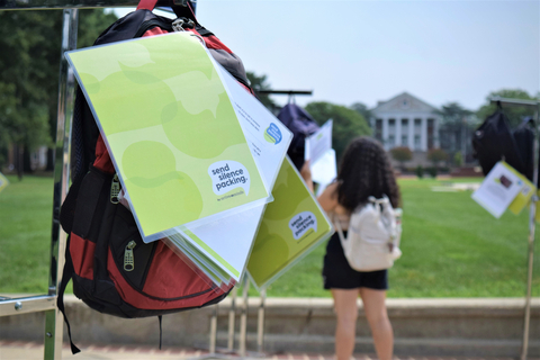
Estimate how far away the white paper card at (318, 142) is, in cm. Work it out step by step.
Edge pixels: (332, 119), (311, 166)
True span ≈ 37.4 cm
Apparent span = √((332 - 311)² + (166 - 119)²) = 51 px
Focal length ≈ 440 px
Distance from the camera = focal length × true span / apparent span = 440 × 37.4 / 51 = 322.7 cm
